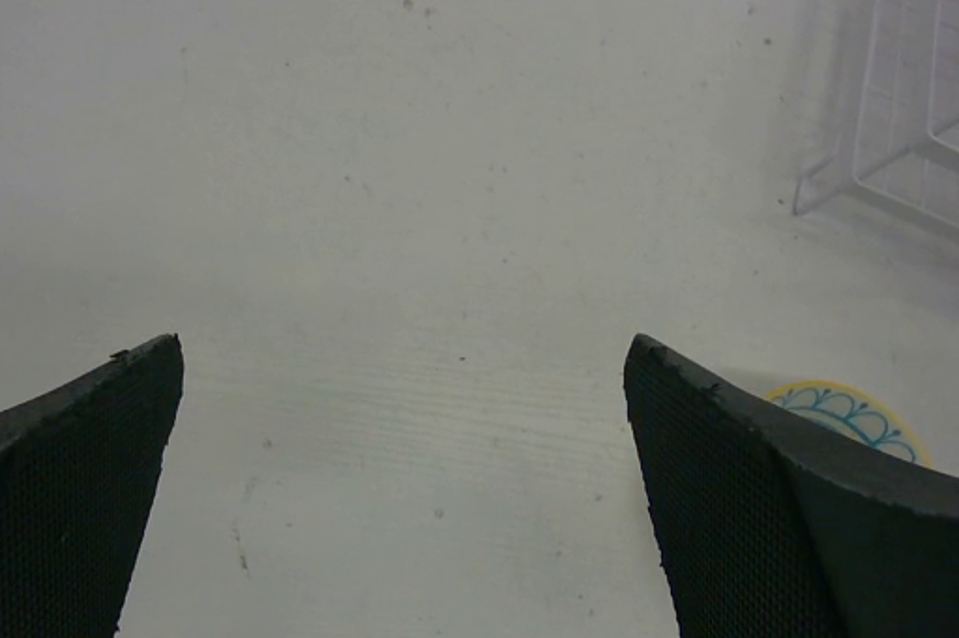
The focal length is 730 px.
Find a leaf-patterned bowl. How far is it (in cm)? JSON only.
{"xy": [841, 408], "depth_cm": 38.1}
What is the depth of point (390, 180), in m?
0.425
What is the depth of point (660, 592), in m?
0.375
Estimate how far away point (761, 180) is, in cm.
47.7
